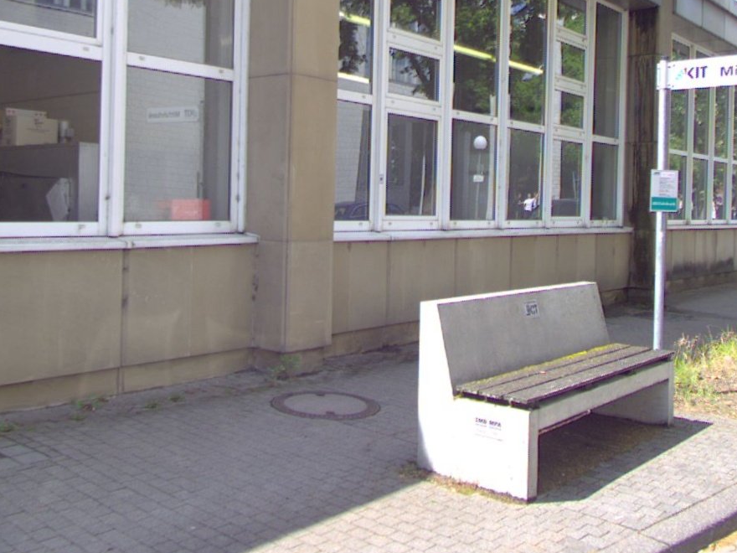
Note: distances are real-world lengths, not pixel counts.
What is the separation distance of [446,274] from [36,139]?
13.8ft

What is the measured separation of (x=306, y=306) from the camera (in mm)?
6518

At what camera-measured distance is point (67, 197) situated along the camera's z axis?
20.9 feet

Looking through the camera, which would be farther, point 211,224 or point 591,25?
point 591,25

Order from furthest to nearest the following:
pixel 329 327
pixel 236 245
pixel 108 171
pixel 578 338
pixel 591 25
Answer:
pixel 591 25
pixel 578 338
pixel 329 327
pixel 236 245
pixel 108 171

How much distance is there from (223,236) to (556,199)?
19.4ft

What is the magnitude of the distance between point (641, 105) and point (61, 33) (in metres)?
9.33

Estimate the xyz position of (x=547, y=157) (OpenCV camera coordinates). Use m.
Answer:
(2.80, -1.82, 13.19)

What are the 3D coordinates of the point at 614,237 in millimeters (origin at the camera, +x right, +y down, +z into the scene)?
(3444, -548, 11977)

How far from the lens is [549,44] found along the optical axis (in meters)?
10.5

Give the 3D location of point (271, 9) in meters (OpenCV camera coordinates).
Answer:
(-0.76, -2.00, 6.31)

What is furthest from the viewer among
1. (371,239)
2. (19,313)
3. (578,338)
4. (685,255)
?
(685,255)

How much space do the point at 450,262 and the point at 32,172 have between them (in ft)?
13.9

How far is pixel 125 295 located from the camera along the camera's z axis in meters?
5.61

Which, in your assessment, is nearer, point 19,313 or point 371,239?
point 19,313

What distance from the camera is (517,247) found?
9.83m

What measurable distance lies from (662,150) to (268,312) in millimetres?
7989

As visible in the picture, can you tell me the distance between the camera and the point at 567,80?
35.9ft

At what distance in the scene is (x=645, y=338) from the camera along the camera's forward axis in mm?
9120

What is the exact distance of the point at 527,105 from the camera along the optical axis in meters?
13.3

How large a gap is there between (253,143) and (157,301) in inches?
58.5

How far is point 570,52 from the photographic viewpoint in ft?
42.1
